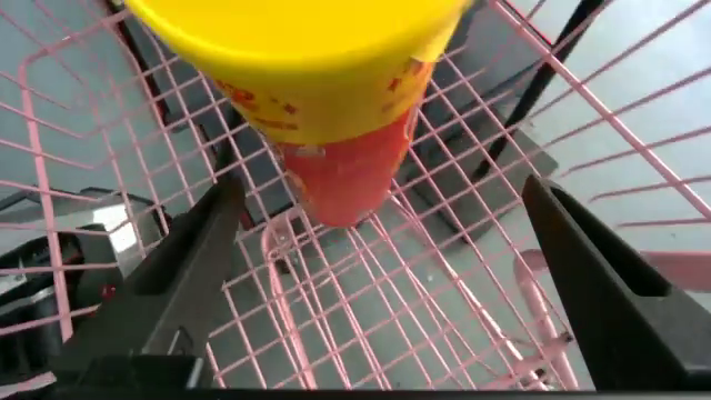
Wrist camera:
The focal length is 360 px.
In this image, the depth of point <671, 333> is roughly 2.5 inches.
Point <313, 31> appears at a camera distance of 2.6 inches.
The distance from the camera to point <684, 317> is 2.7 inches.
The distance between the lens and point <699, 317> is 2.7 inches.
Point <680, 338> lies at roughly 2.5 inches from the camera.
